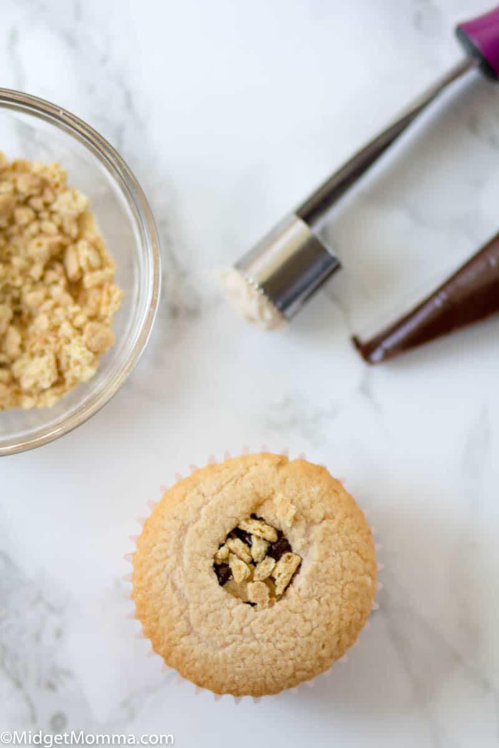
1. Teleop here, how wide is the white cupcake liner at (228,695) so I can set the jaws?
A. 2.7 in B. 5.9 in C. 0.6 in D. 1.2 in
A.
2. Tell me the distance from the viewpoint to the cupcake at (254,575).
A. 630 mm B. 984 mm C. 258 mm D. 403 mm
C.
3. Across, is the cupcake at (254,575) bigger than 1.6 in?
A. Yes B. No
A.
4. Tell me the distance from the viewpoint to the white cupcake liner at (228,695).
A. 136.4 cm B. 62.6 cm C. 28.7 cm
C.
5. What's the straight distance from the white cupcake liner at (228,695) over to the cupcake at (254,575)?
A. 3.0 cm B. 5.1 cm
B.
